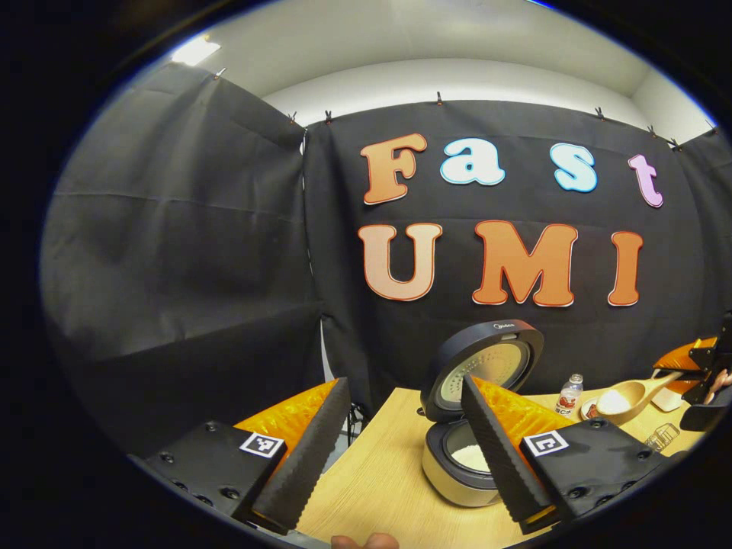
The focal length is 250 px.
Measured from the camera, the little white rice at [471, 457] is 329 mm away.
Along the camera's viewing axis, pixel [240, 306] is 676 mm out.
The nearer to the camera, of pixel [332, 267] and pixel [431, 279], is pixel [431, 279].
